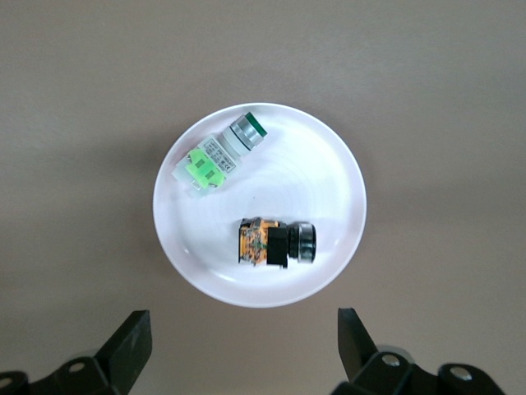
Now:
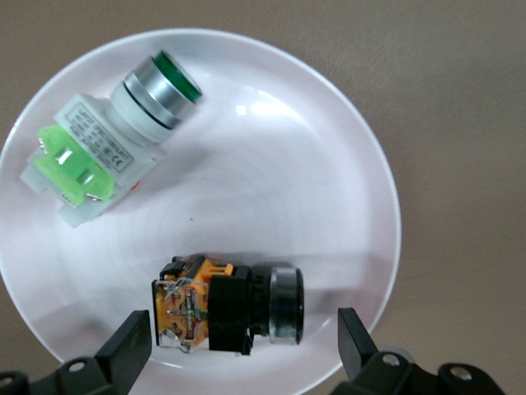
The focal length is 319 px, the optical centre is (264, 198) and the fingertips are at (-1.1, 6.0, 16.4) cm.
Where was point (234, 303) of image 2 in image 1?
[281, 240]
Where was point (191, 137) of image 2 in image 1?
[256, 153]
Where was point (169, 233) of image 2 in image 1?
[241, 205]
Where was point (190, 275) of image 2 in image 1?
[257, 225]
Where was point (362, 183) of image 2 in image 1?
[346, 180]
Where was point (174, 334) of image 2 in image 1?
[248, 256]
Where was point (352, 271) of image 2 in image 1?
[340, 228]
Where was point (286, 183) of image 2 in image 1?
[306, 179]
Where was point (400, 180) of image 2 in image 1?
[367, 179]
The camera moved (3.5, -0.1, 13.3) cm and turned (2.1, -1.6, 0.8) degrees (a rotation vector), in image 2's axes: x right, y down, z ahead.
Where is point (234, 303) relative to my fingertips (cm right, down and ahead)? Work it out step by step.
In image 1: (281, 240)
Lens distortion: small
Without the rotation = (281, 240) rotated by (-2.1, 1.6, -0.8) degrees = (291, 252)
Parallax in x = 291 - 234 = 57 px
Pixels from centre = 291 - 264 = 27 px
Depth = (focal length · move right - pixels from centre · move ahead) / parallax = (319 · 3.5 - 27 · 13.3) / 57 = (1116.5 - 359.1) / 57 = 757.4 / 57 = 13.3 cm
Right of the camera = (x - centre x) · depth / focal length = (234 - 264) · 13.3 / 319 = -1.3 cm
Down from the camera = (y - centre y) · depth / focal length = (303 - 198) · 13.3 / 319 = 4.4 cm
From the fingertips = (right, down, depth) - fingertips = (-1.3, 4.4, 13.3) - (-1.1, 6.0, 16.4) = (-0.2, -1.6, -3.1) cm
Between the fingers? no
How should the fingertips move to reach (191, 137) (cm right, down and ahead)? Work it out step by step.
In image 1: (256, 153)
Lens distortion: small
Without the rotation = (256, 153) rotated by (-2.1, 1.6, -0.8) degrees = (264, 165)
Parallax in x = 264 - 191 = 73 px
Pixels from centre = 264 - 264 = 0 px
Depth = (focal length · move right - pixels from centre · move ahead) / parallax = (319 · 3.5 - 0 · 13.3) / 73 = (1116.5 - 0) / 73 = 1116.5 / 73 = 15.3 cm
Right of the camera = (x - centre x) · depth / focal length = (191 - 264) · 15.3 / 319 = -3.5 cm
Down from the camera = (y - centre y) · depth / focal length = (137 - 198) · 15.3 / 319 = -2.9 cm
From the fingertips = (right, down, depth) - fingertips = (-3.5, -2.9, 15.3) - (-1.1, 6.0, 16.4) = (-2.4, -8.9, -1.1) cm
Between the fingers? no
